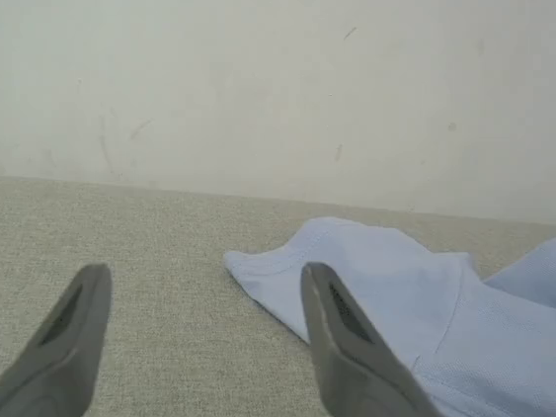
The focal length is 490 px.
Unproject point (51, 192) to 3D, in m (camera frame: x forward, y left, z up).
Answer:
(0.362, 0.175, 0.012)

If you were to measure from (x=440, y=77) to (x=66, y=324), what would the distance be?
1.781ft

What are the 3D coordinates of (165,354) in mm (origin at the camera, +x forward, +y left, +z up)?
(231, 54, -70)

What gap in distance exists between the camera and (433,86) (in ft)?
1.838

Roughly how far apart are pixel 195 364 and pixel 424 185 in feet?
1.545

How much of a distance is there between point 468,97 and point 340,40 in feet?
0.563

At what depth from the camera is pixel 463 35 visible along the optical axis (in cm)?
53.4

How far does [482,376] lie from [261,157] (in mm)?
385

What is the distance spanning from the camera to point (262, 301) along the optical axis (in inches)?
10.78

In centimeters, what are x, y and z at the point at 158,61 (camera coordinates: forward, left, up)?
(48.0, 12.0, 14.7)

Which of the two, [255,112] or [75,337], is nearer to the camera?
[75,337]

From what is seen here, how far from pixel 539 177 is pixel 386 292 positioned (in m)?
0.485

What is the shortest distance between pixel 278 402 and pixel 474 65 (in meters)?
0.465

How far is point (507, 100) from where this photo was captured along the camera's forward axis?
59.0cm

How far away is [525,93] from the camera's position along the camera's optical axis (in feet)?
1.939

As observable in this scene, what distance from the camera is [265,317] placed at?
26.8cm

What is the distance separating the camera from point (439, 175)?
0.631m

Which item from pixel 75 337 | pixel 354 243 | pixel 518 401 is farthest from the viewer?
pixel 354 243

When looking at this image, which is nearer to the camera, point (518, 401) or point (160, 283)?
point (518, 401)

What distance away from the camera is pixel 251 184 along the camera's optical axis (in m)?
0.579

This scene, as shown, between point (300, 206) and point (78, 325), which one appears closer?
point (78, 325)

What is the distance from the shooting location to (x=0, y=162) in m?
0.499

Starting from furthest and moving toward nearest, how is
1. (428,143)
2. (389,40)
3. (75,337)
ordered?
(428,143) > (389,40) > (75,337)
